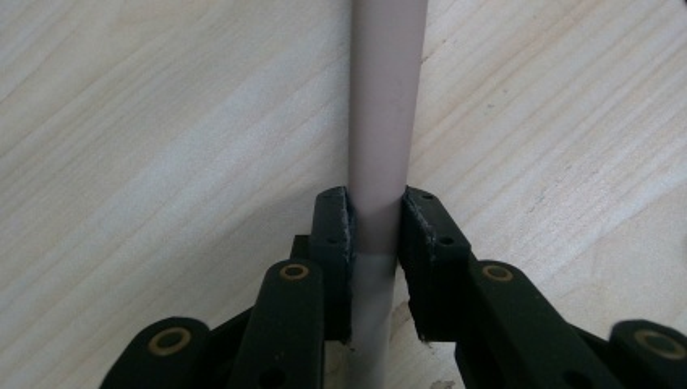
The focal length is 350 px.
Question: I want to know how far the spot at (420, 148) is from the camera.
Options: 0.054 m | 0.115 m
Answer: 0.115 m

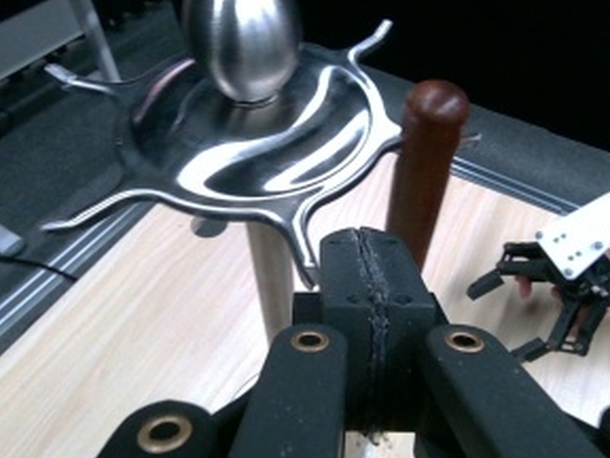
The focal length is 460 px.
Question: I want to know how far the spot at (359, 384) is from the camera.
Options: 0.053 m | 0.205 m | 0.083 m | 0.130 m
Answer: 0.083 m

